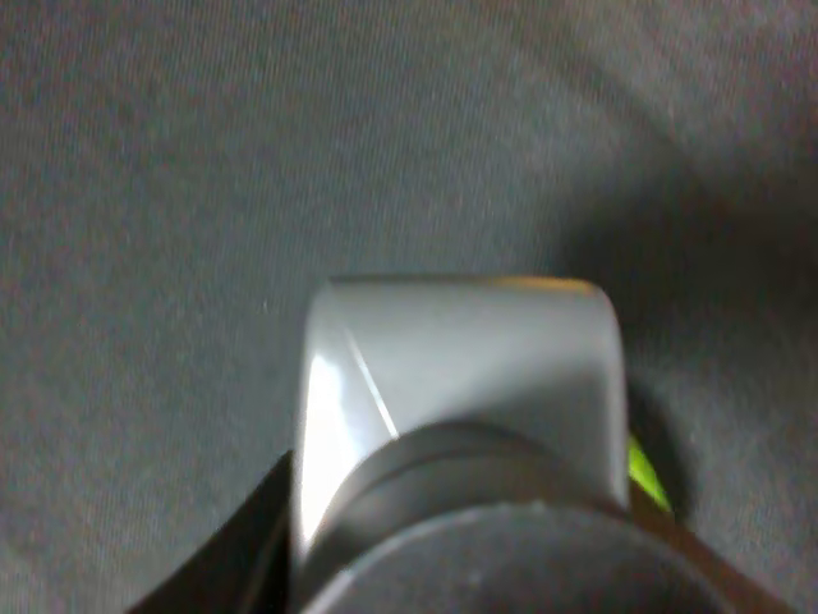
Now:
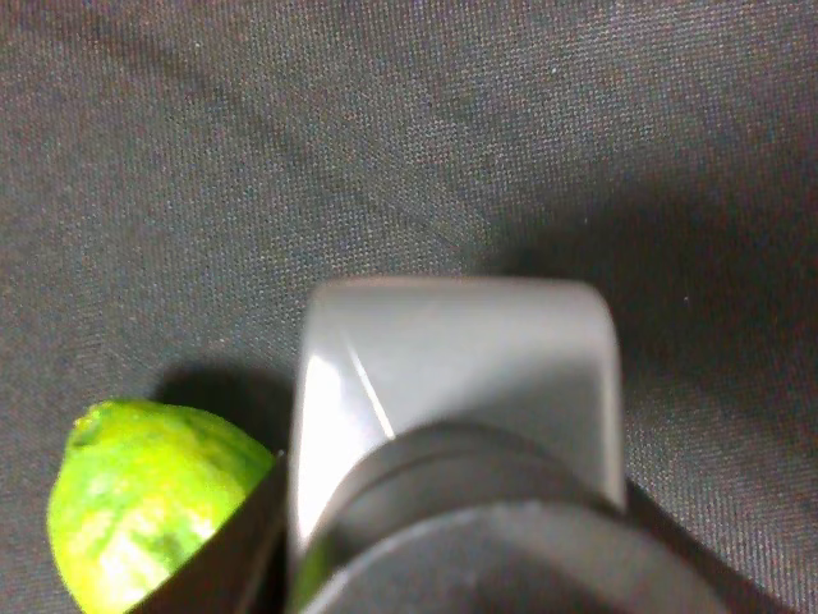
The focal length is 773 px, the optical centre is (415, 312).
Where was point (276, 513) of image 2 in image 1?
on the gripper
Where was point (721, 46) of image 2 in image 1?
out of view
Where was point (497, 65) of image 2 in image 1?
out of view
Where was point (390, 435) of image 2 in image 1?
moved
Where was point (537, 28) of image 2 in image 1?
out of view
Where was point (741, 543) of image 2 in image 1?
out of view
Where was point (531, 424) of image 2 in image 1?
moved
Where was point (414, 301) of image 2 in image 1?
moved
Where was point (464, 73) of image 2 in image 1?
out of view
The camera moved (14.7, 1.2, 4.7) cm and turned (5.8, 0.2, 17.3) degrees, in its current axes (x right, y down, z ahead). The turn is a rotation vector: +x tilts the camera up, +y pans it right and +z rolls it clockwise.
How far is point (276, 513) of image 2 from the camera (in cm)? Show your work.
In image 1: it moves with the camera, so can't triangulate
Estimated depth: about 9.8 cm
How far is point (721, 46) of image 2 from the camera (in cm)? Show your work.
In image 1: out of view, so can't triangulate
Estimated depth: about 25.7 cm
